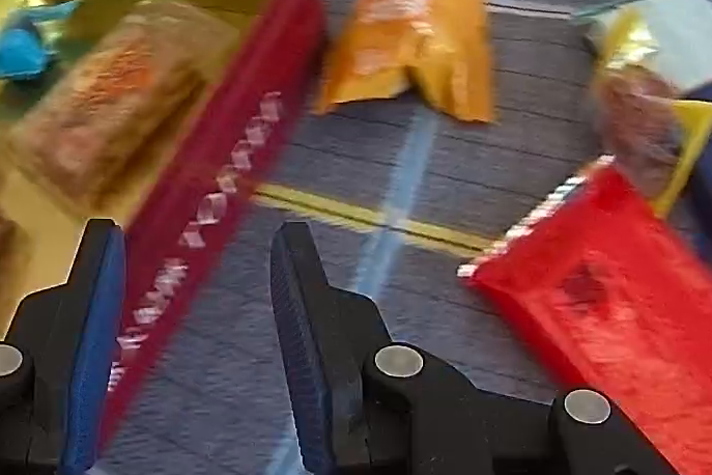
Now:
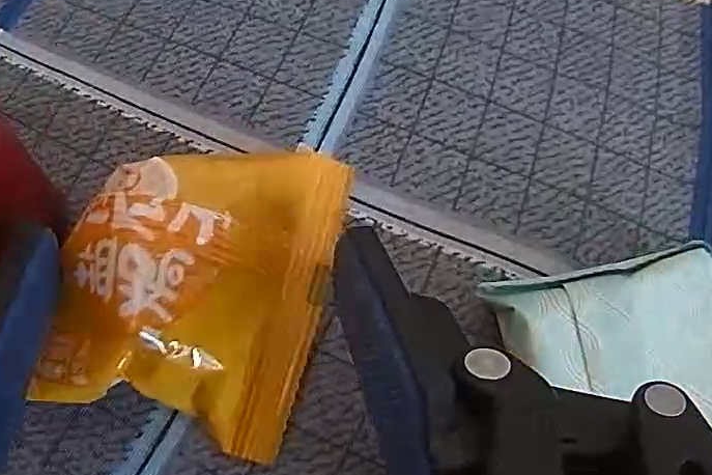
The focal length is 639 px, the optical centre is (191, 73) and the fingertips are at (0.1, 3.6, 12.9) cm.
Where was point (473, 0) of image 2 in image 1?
out of view
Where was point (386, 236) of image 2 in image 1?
[515, 16]
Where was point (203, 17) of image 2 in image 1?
out of view
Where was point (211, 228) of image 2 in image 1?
out of view
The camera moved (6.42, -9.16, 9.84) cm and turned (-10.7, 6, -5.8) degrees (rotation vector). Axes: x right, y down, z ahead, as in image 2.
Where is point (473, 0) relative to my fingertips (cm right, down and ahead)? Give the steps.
Match in image 1: out of view, so can't triangulate
Depth ≈ 17.1 cm
Right of the camera ≈ 8.1 cm
Down from the camera ≈ -2.1 cm
Offset = (right, down, depth) - fingertips = (8.1, -2.1, 17.1) - (0.1, 3.6, 12.9) = (8.0, -5.7, 4.2) cm
If I closed now, would that point be between the fingertips? no
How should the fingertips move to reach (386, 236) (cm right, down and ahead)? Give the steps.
Match in image 1: (515, 16)
Lens distortion: significant, but it mostly cancels in the depth
Without the rotation = (515, 16) rotated by (10.7, -6, 5.8) degrees = (453, -72)
Parallax in y = -72 - 236 = -308 px
Pixels from centre = -72 - 73 = -145 px
Depth = (focal length · move down - pixels from centre · move ahead) / parallax = (639 · (-9.16) - (-145) · 9.84) / (-308) = (-5853.24 - (-1426.8)) / (-308) = -4426.44 / (-308) = 14.4 cm
Right of the camera ≈ 4.7 cm
Down from the camera ≈ 3.9 cm
Offset = (right, down, depth) - fingertips = (4.7, 3.9, 14.4) - (0.1, 3.6, 12.9) = (4.6, 0.3, 1.5) cm
If I closed now, would that point be between the fingertips? maybe
